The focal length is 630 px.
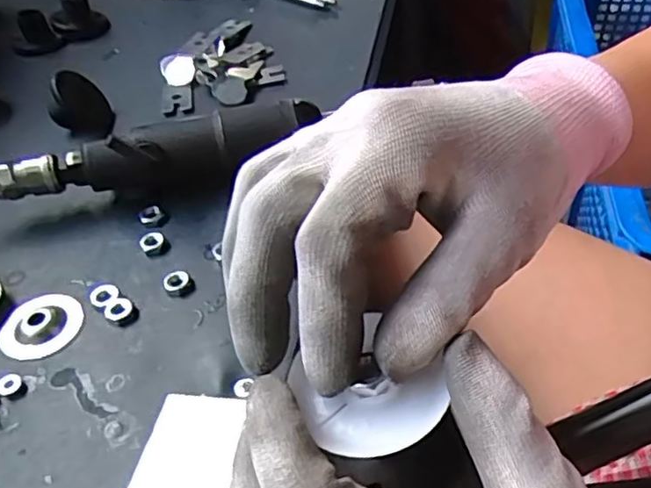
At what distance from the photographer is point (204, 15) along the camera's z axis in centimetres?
57.6

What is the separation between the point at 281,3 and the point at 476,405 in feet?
1.63

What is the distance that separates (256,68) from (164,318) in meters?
0.24

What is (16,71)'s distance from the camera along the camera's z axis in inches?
21.22

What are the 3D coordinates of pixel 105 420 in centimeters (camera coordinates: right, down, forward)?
(-9.8, 8.0, 30.1)

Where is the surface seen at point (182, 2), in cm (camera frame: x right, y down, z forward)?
(-12.9, -22.5, 61.2)

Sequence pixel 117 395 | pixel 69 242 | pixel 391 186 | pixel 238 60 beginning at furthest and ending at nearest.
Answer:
pixel 238 60
pixel 69 242
pixel 117 395
pixel 391 186

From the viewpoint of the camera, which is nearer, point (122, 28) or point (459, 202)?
point (459, 202)

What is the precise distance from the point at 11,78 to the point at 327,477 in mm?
476

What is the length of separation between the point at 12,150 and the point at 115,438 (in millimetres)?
272

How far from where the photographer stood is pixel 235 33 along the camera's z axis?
0.54 metres

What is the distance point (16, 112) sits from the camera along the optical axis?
0.50 metres

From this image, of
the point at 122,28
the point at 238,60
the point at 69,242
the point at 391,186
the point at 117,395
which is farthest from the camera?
the point at 122,28

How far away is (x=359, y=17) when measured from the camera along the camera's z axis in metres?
0.55

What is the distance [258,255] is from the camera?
7.39 inches

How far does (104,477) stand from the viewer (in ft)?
0.93

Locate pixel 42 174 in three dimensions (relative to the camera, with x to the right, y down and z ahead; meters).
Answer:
(-0.160, -0.040, 0.388)

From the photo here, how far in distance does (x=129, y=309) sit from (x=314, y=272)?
19.4 centimetres

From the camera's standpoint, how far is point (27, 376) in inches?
12.74

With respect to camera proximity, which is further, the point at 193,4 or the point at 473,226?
the point at 193,4

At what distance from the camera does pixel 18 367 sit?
1.074 feet

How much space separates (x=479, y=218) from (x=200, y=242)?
22.2 centimetres

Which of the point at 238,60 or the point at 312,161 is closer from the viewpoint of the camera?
the point at 312,161
